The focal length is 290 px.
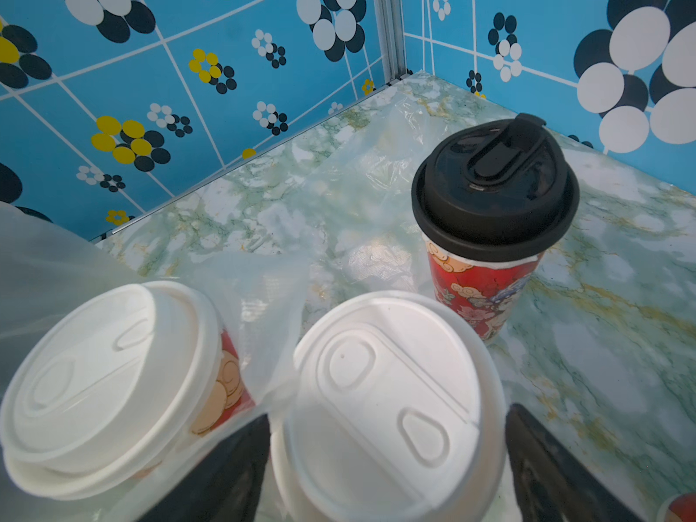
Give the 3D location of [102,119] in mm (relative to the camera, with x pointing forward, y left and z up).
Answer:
(467, 356, 194)

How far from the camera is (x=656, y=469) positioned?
19.2 centimetres

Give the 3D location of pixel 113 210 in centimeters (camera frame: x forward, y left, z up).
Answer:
(54.3, 39.5, 8.1)

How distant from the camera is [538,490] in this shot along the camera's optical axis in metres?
0.072

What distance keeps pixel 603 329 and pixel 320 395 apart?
287 millimetres

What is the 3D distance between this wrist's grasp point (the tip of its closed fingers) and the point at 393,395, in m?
0.010

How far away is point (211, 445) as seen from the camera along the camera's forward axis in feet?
0.476

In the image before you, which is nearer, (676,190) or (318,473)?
(318,473)

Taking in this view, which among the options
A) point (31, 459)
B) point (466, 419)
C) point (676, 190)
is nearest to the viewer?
point (466, 419)

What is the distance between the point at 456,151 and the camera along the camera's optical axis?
16.5 cm

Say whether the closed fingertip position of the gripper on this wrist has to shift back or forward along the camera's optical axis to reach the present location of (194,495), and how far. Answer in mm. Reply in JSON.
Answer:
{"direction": "back", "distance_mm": 31}

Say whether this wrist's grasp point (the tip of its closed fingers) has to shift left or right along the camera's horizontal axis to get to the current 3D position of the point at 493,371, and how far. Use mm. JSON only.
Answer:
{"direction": "right", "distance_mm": 41}

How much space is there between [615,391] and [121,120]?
687mm

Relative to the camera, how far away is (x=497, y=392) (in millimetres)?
97

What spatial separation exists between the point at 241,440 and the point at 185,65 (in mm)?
549

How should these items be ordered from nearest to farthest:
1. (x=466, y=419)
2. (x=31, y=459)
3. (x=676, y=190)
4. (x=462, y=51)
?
1. (x=466, y=419)
2. (x=31, y=459)
3. (x=676, y=190)
4. (x=462, y=51)

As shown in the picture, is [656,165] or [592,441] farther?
[656,165]

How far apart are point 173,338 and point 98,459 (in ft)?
0.148

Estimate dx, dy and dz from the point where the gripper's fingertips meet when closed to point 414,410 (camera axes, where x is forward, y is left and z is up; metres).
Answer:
(0.001, -0.012, 0.002)

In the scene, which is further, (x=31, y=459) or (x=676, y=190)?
(x=676, y=190)

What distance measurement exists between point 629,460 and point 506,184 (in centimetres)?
22.6

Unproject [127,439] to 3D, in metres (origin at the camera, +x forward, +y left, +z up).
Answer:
(0.126, 0.085, -0.065)

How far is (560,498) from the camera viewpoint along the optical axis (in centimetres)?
6.3

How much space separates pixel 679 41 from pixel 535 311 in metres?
0.294

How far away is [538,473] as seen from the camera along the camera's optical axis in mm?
72

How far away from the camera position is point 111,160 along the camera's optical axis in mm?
501

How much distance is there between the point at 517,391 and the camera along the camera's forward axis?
0.792 ft
